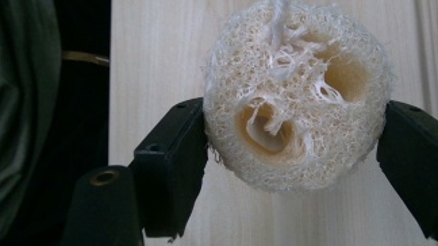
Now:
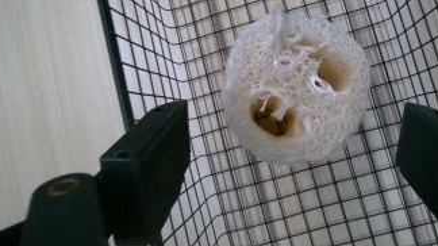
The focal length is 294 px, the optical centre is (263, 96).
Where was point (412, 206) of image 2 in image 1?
out of view
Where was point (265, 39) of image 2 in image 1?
moved
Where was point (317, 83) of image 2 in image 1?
moved
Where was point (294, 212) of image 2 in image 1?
out of view
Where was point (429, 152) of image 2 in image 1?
on the gripper
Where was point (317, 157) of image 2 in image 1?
moved
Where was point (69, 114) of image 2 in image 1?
hidden
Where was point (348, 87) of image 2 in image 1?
moved
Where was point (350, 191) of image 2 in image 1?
out of view
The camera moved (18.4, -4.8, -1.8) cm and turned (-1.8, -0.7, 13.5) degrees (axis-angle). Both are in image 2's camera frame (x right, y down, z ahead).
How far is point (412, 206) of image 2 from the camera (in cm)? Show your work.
Same point in image 1: out of view, so can't triangulate
Estimated depth ≈ 18.7 cm
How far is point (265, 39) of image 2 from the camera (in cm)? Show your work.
Same point in image 1: it moved, so can't triangulate
Estimated depth ≈ 11.3 cm
